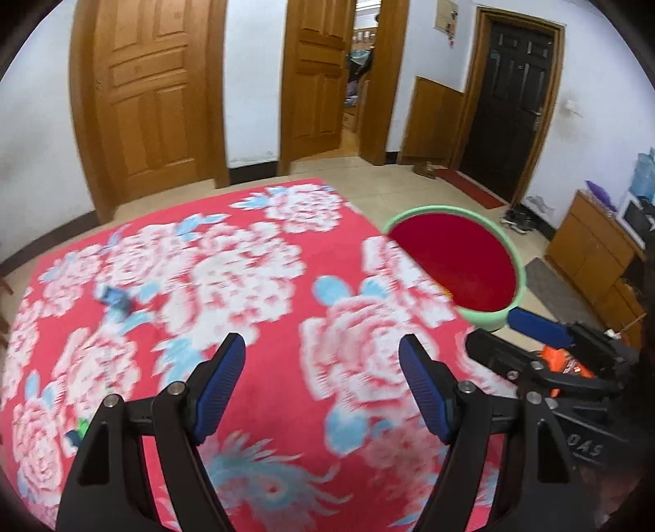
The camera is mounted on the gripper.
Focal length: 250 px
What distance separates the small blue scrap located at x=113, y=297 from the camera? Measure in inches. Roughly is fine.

The small blue scrap located at x=113, y=297 sits about 7 inches away.

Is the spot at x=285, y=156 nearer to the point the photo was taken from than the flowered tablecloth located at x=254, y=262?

No.

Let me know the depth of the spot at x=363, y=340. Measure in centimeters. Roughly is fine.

Estimated at 20 centimeters.

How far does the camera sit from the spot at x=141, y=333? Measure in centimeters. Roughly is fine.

The camera is 17 centimeters from the spot at x=141, y=333.

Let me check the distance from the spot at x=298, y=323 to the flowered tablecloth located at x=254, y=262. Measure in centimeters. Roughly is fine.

The distance is about 9 centimeters.

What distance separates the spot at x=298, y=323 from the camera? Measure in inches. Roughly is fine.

It's 8 inches away.

